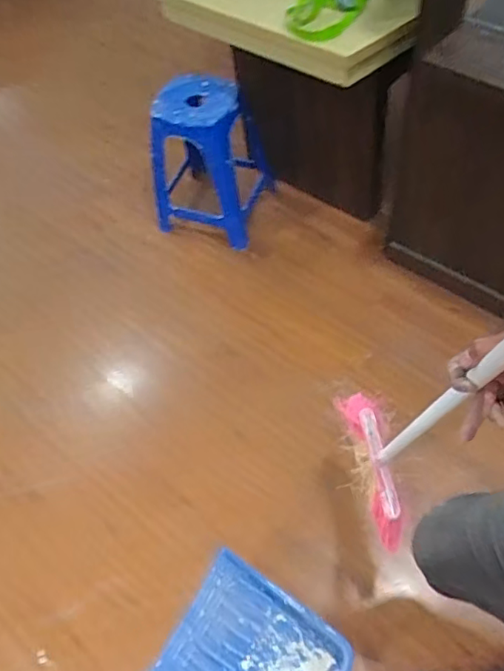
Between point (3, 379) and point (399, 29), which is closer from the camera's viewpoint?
point (399, 29)

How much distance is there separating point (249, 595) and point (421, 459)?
56.8 centimetres

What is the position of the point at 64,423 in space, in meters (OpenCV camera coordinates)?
(-0.531, 0.248, 1.686)

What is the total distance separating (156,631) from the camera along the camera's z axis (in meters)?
1.397

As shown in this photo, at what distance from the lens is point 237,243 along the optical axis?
1.955 meters

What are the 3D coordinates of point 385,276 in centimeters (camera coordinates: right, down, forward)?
(44.6, -19.7, 188.9)

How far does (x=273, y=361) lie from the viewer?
1736mm

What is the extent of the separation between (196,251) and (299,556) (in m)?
1.011

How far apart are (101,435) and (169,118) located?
3.105 ft

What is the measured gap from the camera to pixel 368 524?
1425 mm

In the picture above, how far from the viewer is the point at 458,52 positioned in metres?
1.083

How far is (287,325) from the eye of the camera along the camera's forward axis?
1.809 m

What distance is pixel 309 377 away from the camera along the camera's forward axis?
167.8 cm

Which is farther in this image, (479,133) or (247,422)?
(247,422)

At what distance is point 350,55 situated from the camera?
129.7 centimetres

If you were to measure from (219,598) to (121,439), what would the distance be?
0.740 meters

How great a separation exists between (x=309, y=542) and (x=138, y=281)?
98.5 centimetres

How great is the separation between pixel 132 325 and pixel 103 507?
56.2 centimetres

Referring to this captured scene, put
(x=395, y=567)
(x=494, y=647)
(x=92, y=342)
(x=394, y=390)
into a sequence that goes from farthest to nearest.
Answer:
1. (x=92, y=342)
2. (x=394, y=390)
3. (x=395, y=567)
4. (x=494, y=647)

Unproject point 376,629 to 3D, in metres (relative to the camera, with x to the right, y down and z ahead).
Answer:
(0.285, 0.672, 1.326)

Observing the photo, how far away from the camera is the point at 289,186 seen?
205.5 cm

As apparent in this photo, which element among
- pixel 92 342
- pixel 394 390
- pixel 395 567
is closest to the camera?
pixel 395 567
